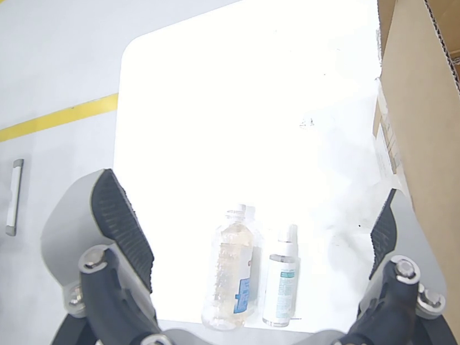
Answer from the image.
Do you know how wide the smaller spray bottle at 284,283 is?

4.4 centimeters

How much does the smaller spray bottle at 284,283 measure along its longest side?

13.9 centimeters

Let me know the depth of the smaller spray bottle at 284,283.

36.8 centimeters

